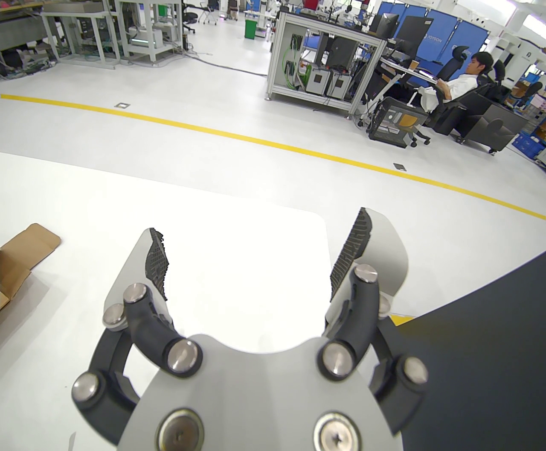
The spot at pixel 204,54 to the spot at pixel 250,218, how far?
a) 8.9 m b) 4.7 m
b
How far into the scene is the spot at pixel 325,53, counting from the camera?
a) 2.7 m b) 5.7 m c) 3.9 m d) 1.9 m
a
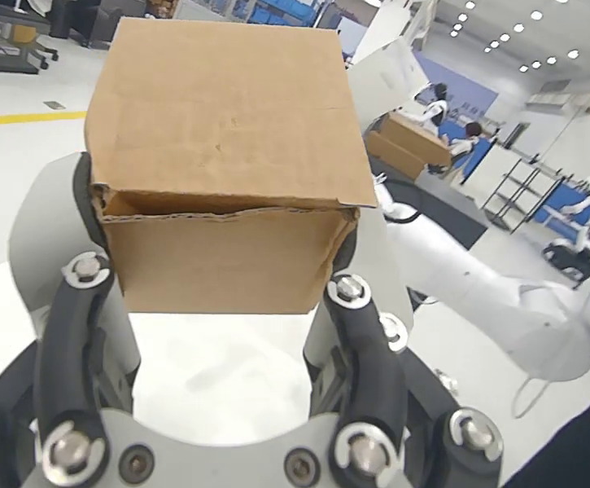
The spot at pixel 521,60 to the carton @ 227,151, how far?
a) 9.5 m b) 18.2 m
a
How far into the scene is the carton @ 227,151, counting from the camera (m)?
0.1 m
